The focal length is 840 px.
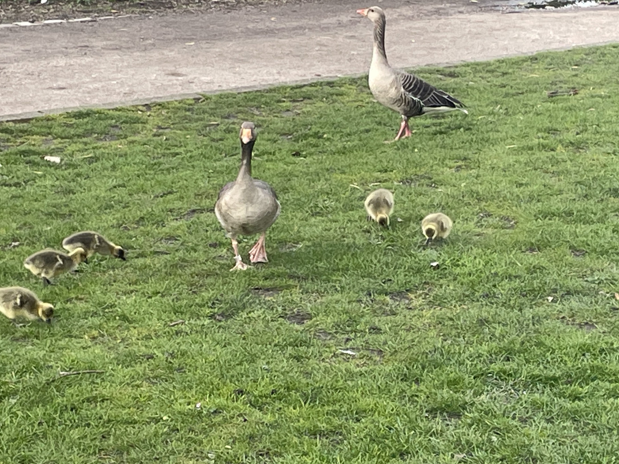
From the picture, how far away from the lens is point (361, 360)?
170 inches

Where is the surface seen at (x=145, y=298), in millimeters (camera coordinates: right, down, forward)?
(-966, 390, 4942)

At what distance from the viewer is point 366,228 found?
5992 mm

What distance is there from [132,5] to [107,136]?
773cm

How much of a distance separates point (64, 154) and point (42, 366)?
148 inches

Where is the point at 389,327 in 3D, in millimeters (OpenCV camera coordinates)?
(442, 525, 4610)

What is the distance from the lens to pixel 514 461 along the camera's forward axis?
3.54 meters

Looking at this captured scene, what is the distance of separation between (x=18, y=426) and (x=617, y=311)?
3.21m

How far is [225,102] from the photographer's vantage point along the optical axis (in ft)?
30.3

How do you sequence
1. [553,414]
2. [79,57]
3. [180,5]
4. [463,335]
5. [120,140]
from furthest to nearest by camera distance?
[180,5]
[79,57]
[120,140]
[463,335]
[553,414]

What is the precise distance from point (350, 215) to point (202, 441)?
2878mm

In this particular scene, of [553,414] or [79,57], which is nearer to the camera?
[553,414]

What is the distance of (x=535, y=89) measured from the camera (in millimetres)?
9793

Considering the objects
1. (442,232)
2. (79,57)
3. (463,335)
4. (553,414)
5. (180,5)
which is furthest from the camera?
(180,5)

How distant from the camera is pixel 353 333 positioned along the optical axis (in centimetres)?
458

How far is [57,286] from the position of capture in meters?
5.07

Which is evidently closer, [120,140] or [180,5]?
[120,140]

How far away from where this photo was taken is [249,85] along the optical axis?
10130 mm

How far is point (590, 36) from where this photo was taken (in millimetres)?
13282

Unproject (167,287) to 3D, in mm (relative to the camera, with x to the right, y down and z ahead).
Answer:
(-858, 336, 5075)

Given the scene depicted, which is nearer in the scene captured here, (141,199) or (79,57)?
(141,199)

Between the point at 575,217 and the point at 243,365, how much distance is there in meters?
2.94

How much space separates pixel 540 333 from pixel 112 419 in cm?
226
